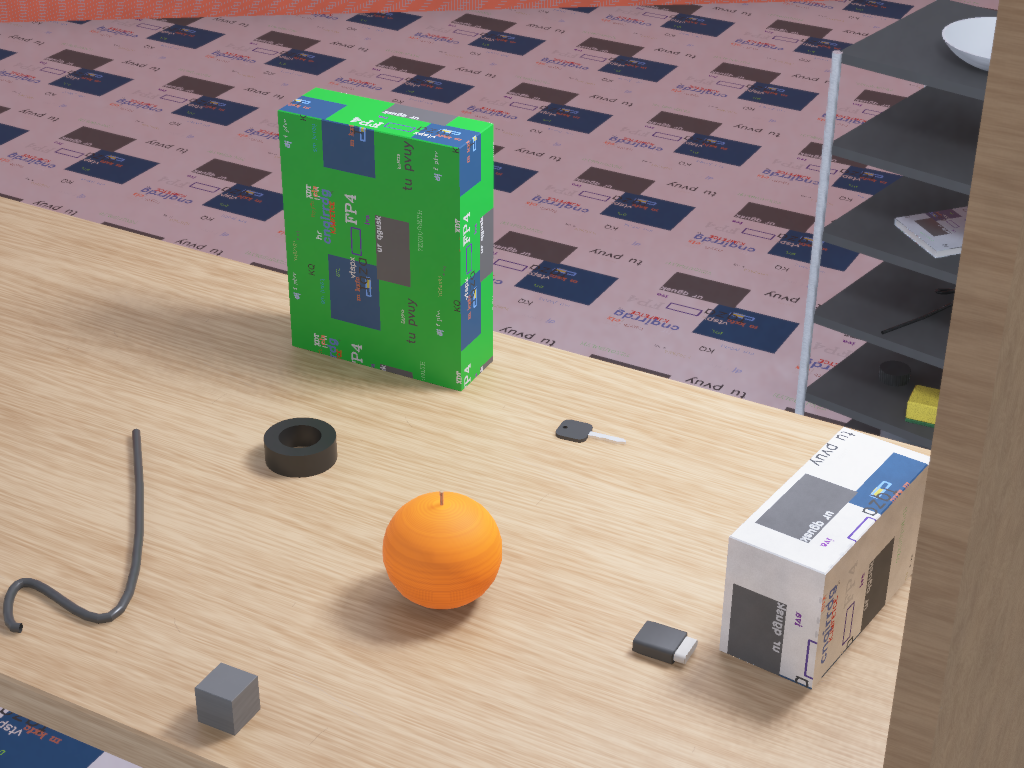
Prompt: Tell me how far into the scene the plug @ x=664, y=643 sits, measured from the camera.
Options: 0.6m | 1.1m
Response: 1.1m

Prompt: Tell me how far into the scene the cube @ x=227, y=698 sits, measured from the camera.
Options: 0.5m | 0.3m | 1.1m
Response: 1.1m

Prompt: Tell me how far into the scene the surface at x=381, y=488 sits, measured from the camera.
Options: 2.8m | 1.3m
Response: 1.3m

